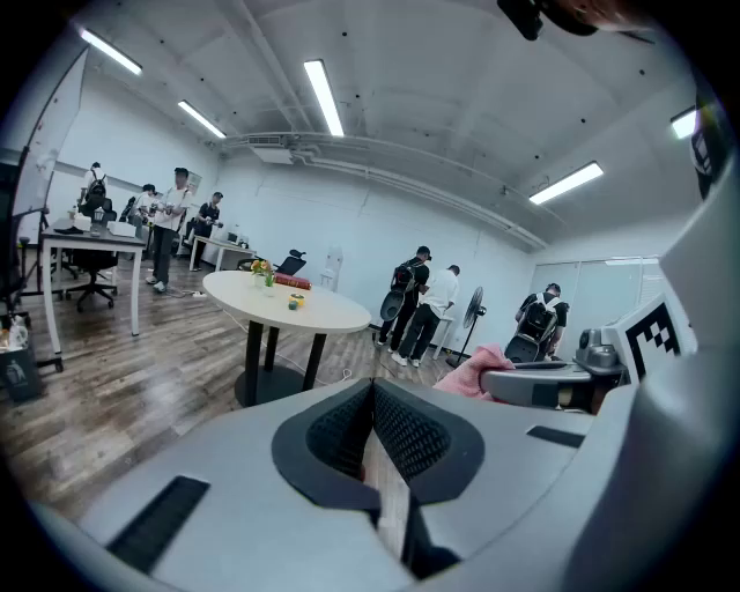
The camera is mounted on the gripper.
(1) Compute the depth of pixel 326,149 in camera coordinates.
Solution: 305.0 cm
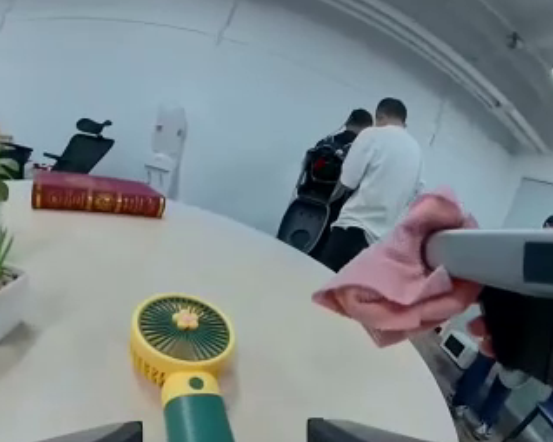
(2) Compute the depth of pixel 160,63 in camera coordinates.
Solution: 246.9 cm
